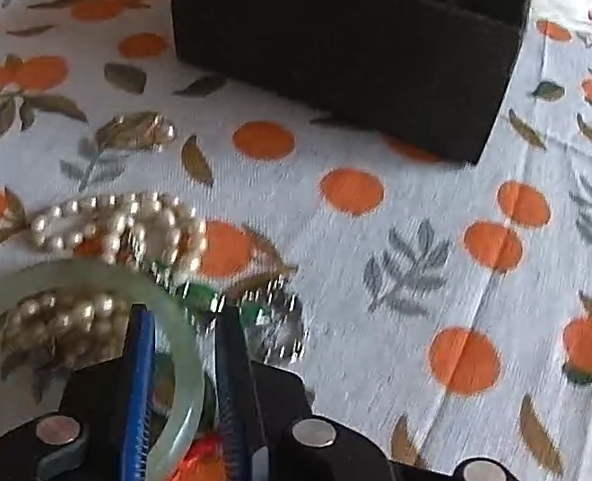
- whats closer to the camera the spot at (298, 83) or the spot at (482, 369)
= spot at (482, 369)
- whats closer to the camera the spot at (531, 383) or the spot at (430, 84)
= spot at (531, 383)
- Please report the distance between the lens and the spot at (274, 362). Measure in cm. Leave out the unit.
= 14.1
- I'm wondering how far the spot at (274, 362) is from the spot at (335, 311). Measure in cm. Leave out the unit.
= 2.3
